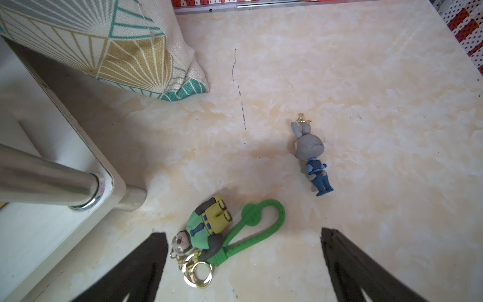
* **hand move to the grey rabbit:** Right by 7.3 cm; up by 0.6 cm; forward by 10.9 cm
* **the green figure keychain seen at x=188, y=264 offset from gripper (L/R):** Left by 5.7 cm
* **the green figure keychain depth along approach from the fingertips:** 4.2 cm
* **the green figure keychain up/down offset (gripper frame):** Down by 8.9 cm
